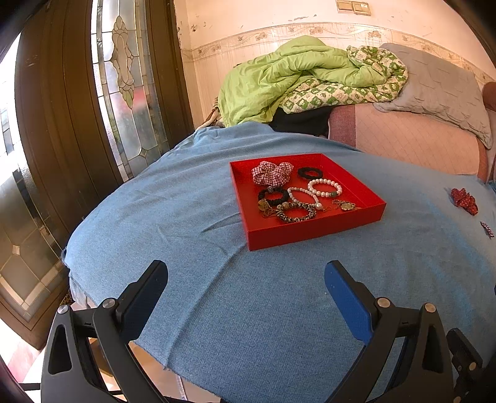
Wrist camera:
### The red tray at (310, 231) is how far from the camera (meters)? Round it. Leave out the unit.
0.25

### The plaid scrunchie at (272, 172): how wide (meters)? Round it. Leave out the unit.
0.08

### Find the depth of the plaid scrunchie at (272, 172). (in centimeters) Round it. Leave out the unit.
38

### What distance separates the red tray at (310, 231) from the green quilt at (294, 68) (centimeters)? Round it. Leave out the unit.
68

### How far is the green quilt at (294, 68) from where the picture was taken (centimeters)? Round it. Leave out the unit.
58

